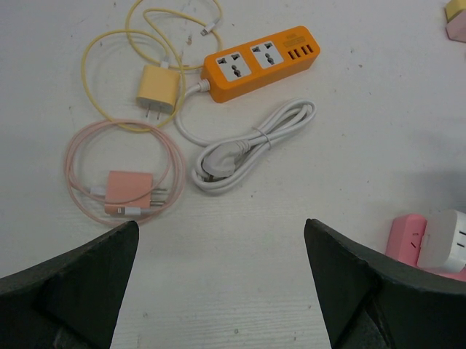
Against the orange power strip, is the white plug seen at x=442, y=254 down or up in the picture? down
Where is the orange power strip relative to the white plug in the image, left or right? left
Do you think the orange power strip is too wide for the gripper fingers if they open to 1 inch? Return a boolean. true
